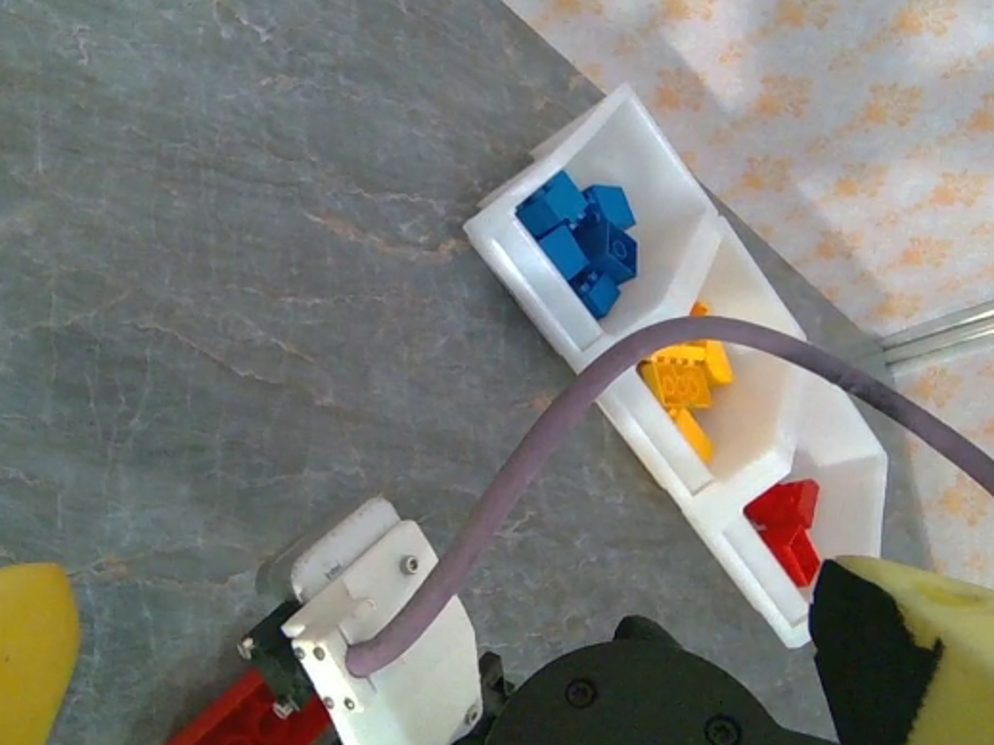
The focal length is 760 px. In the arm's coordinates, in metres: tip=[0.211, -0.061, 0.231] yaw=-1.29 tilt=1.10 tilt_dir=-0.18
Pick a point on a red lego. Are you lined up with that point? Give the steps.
Red lego: at (232, 730)
Spot straight below the gripper: (1, 666)
Offset right in the picture ≈ 0.076 m
Offset up in the picture ≈ -0.020 m
Picture right, in the arm's axes = (cos(yaw), sin(yaw)) = (cos(-1.29), sin(-1.29)) = (0.277, -0.961)
Picture up, in the arm's axes = (-sin(yaw), cos(yaw)) = (0.961, 0.277)
Move = offset right × picture right + offset up × picture up = 0.076 × (0.277, -0.961) + (-0.020) × (0.961, 0.277) = (0.002, -0.079) m
Target = tip + move = (0.211, -0.061) + (0.002, -0.079) = (0.213, -0.140) m
Distance to move = √(0.002² + (-0.079)²) = 0.079 m
Lined up (within 0.02 m)? 0.079 ≥ 0.02, so no
